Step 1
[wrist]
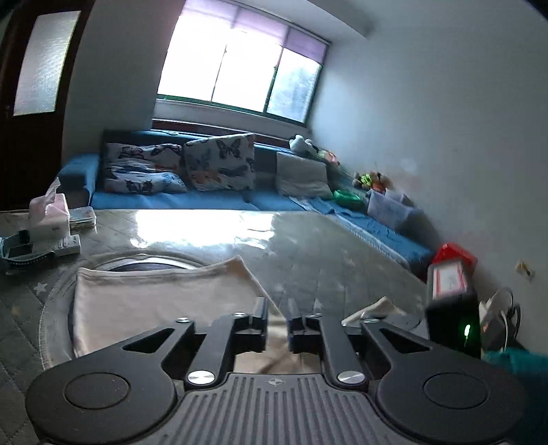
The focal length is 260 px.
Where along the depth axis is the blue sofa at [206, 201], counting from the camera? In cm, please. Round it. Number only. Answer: 168
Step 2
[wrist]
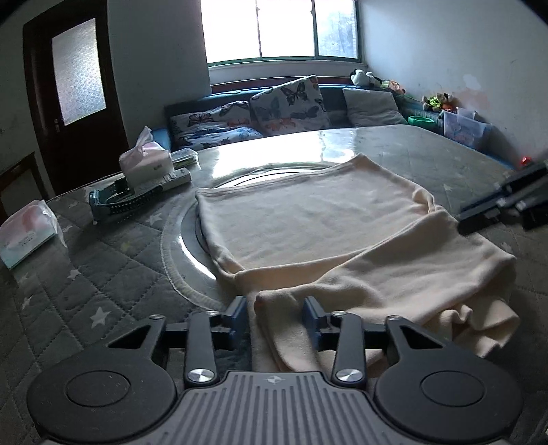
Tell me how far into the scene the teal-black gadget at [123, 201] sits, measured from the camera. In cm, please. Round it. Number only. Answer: 32
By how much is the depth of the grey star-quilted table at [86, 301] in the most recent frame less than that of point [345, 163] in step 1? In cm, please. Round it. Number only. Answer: 268
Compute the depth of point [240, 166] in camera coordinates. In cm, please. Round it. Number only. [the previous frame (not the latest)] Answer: 212
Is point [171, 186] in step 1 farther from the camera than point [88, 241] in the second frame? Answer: yep
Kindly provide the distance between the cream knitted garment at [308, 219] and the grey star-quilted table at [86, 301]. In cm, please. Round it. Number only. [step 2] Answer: 26
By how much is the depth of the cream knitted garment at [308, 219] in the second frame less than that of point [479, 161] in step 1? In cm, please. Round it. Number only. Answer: 129
